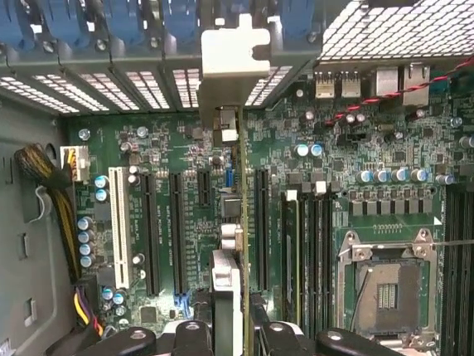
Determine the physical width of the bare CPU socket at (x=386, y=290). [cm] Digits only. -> 7.7
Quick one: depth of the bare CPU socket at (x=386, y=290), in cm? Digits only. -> 24.6
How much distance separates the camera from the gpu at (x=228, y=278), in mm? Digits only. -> 137
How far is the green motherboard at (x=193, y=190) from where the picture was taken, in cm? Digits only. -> 23.9
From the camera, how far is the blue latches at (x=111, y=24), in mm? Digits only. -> 112
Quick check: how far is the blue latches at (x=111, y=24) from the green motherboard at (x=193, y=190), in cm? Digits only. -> 14.0
